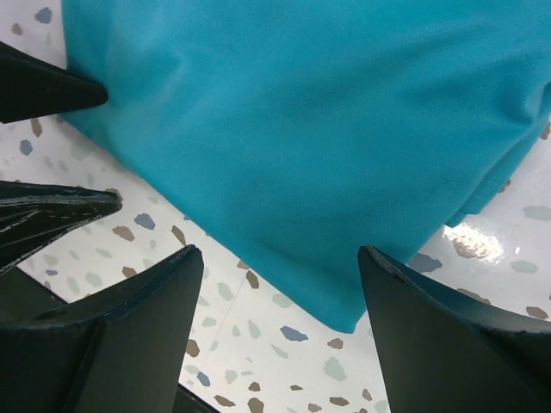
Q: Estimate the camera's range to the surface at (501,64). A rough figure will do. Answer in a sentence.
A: It's roughly 0.14 m from the lens.
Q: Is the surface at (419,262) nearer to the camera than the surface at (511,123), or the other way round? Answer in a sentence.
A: The surface at (511,123) is nearer.
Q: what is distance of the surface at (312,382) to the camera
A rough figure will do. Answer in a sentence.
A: I'd say 0.24 m.
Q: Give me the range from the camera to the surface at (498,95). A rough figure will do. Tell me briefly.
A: 0.14 m.
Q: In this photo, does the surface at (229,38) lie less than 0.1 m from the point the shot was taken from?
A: No.
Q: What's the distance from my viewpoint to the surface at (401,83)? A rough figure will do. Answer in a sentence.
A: Its depth is about 0.16 m.
